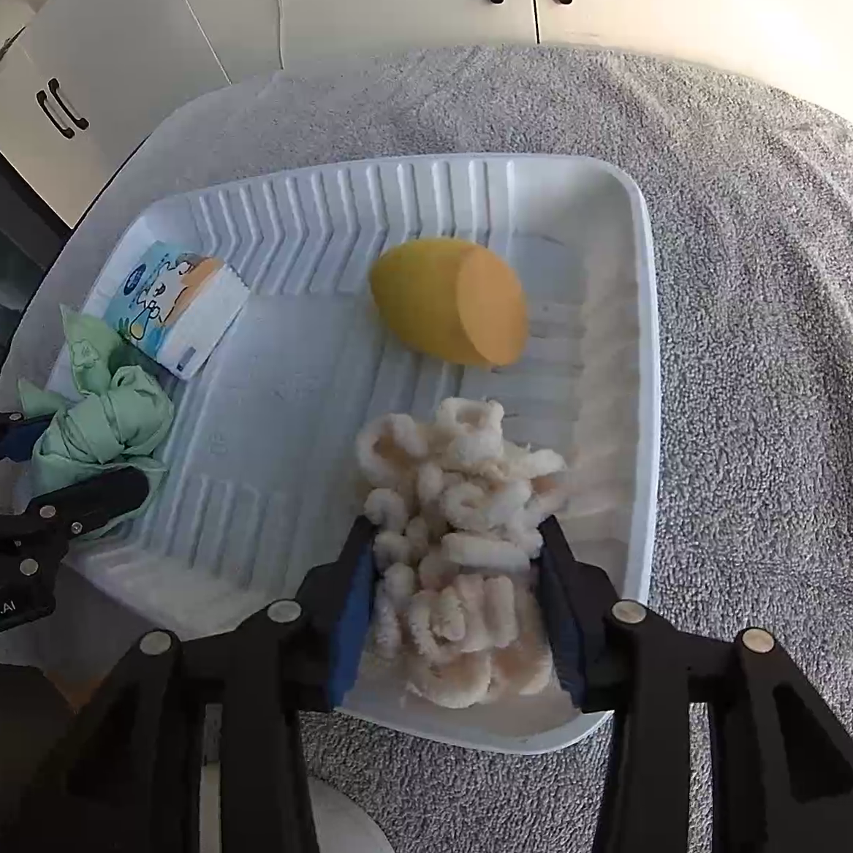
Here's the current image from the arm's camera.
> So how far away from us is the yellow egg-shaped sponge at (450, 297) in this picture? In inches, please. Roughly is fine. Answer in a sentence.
The camera sees the yellow egg-shaped sponge at (450, 297) at a depth of 5 inches.
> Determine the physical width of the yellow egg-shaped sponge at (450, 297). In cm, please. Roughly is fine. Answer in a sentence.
For the yellow egg-shaped sponge at (450, 297), the width is 5 centimetres.
